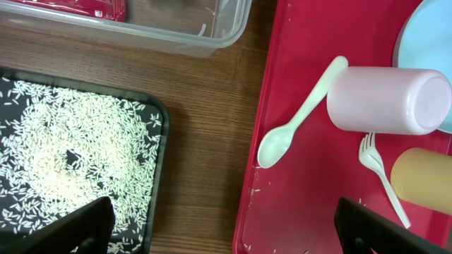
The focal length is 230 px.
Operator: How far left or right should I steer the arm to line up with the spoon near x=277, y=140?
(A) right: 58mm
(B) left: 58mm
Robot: (A) right: 58mm
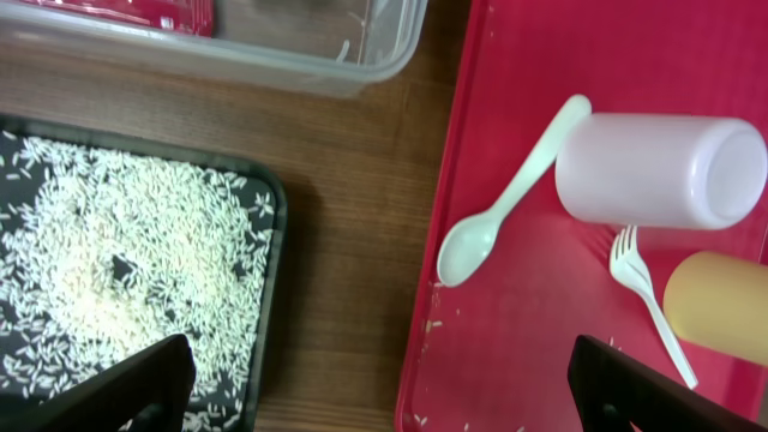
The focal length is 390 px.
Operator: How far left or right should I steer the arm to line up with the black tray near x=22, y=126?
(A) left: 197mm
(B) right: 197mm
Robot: (A) left: 197mm
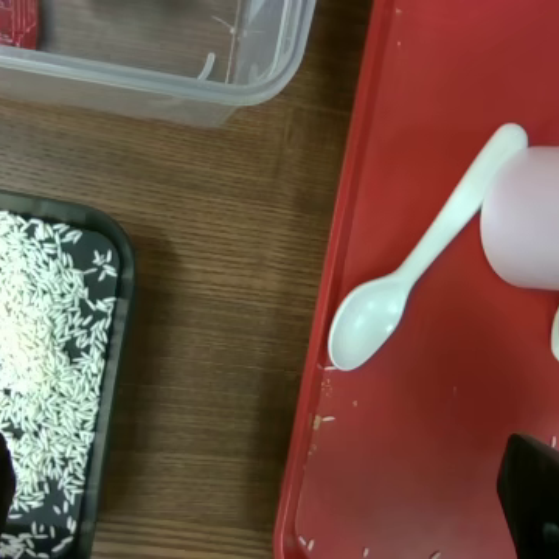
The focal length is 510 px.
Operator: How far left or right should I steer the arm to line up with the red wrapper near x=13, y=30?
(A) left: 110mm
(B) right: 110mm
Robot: (A) left: 110mm
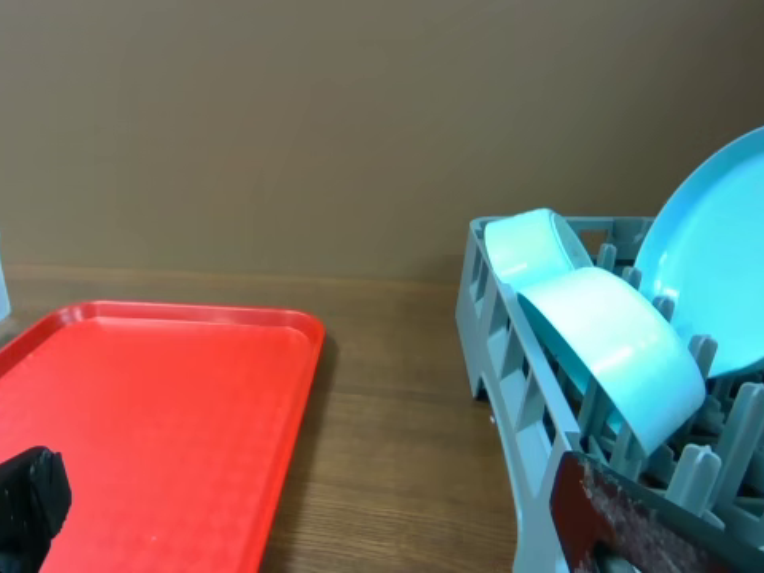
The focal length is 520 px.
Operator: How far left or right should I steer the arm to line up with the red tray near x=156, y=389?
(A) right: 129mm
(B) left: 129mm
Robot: (B) left: 129mm
